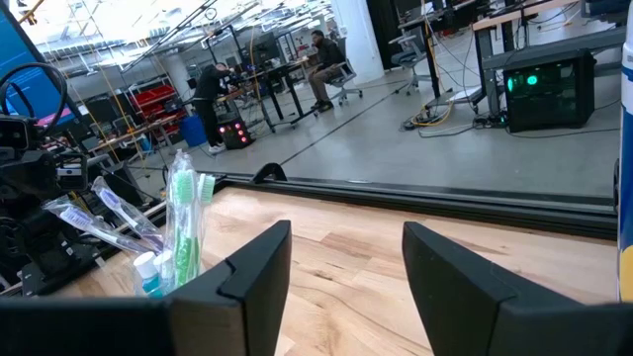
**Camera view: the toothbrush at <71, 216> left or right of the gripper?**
left

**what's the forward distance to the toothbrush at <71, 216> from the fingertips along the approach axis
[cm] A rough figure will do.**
24 centimeters

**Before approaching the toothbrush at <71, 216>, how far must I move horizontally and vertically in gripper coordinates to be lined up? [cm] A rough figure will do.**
left: 30 centimeters and down: 12 centimeters

